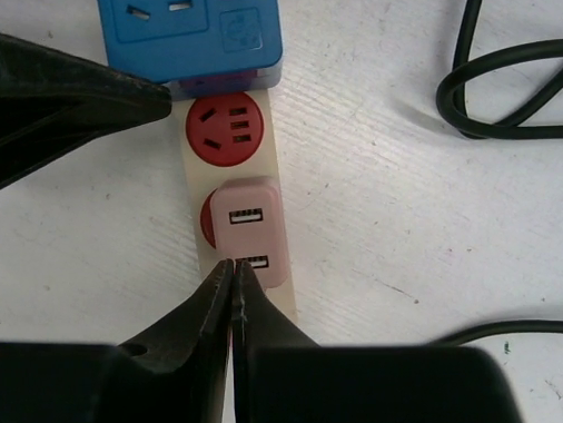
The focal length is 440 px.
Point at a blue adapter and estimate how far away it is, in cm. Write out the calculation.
Position in the image: (190, 16)
Edges: (102, 24), (279, 24)
Apparent size = 279 - 102 = 177 px
Physical size ≈ 5.8 cm
Depth = focal length * physical size / apparent size = 440 * 5.8 / 177 = 14.4 cm
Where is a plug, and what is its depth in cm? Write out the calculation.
Position in the image: (245, 206)
Edges: (214, 239), (283, 230)
Apparent size = sqrt((283 - 214)^2 + (239 - 230)^2) = 70 px
Physical size ≈ 2.9 cm
Depth = focal length * physical size / apparent size = 440 * 2.9 / 70 = 18.2 cm
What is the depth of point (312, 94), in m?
0.23
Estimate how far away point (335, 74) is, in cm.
23.0
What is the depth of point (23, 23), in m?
0.23
